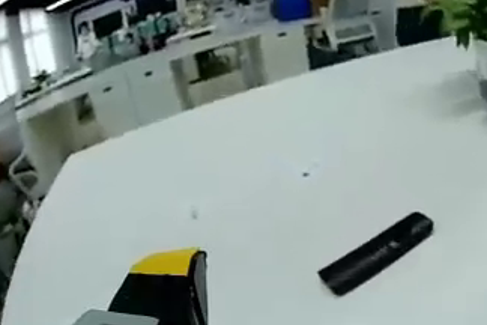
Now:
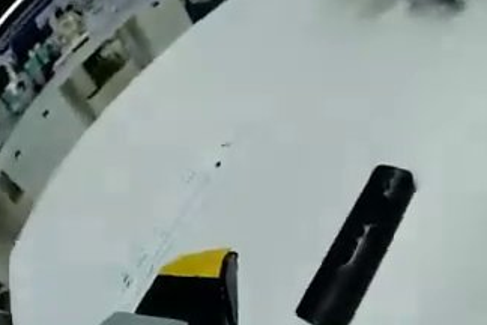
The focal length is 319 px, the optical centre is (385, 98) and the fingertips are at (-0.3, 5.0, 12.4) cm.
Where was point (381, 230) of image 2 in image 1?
[397, 248]
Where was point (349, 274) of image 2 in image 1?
[367, 265]
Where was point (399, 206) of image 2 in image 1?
[416, 240]
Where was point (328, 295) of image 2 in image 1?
[346, 271]
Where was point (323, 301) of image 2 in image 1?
[341, 273]
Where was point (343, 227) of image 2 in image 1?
[376, 237]
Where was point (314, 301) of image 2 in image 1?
[334, 271]
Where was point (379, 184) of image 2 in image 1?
[411, 222]
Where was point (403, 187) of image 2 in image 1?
[425, 230]
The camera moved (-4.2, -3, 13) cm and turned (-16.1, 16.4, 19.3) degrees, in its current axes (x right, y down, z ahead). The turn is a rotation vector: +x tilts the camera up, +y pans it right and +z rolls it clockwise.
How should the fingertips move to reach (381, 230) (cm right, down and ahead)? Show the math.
In image 1: (397, 248)
Lens distortion: too large to triangulate
Estimated depth ≈ 23.7 cm
Right of the camera ≈ -0.3 cm
Down from the camera ≈ 10.4 cm
Offset = (right, down, depth) − fingertips = (-0.3, 10.4, 23.7) − (-0.3, 5.0, 12.4) = (0.0, 5.4, 11.3) cm
Between the fingers? no
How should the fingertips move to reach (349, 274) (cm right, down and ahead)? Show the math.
In image 1: (367, 265)
Lens distortion: large, but it has little effect on this depth
With the camera's turn undone = (367, 265) rotated by (16.1, -16.4, -19.3) degrees = (319, 179)
Shift in y = 179 − 274 = -95 px
Pixels from centre = 179 − 98 = 81 px
Depth = (focal length × move down − pixels from centre × move ahead) ÷ shift = (319 × (-3) − 81 × 13) ÷ (-95) = (-957 − 1053) ÷ (-95) = -2010 ÷ (-95) = 21.2 cm
Right of the camera ≈ -2.7 cm
Down from the camera ≈ 13.2 cm
Offset = (right, down, depth) − fingertips = (-2.7, 13.2, 21.2) − (-0.3, 5.0, 12.4) = (-2.4, 8.2, 8.8) cm
Between the fingers? no
